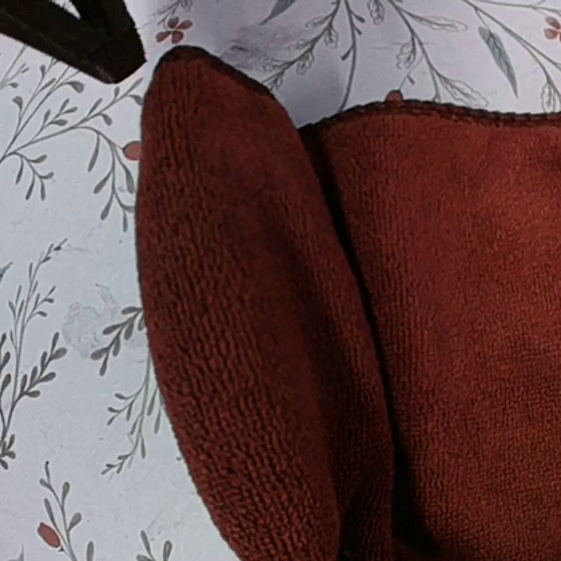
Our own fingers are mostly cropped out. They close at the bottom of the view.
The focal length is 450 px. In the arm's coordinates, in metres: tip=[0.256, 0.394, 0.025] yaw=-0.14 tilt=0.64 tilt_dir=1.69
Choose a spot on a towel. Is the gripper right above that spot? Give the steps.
Towel: at (434, 319)
Going straight down, the gripper lands at: (313, 529)
Error right in the image ≈ 0.031 m
Error up in the image ≈ 0.052 m
Image right, in the arm's axes = (cos(yaw), sin(yaw)) = (cos(-0.14), sin(-0.14)) = (0.990, -0.140)
Image up, in the arm's axes = (-sin(yaw), cos(yaw)) = (0.140, 0.990)
Move = error right × image right + error up × image up = 0.031 × (0.990, -0.140) + 0.052 × (0.140, 0.990) = (0.038, 0.047) m
Goal = tip + move = (0.256, 0.394) + (0.038, 0.047) = (0.294, 0.441) m
Length of the move = √(0.038² + 0.047²) = 0.060 m
Lined up (within 0.02 m)? 0.060 ≥ 0.02, so no
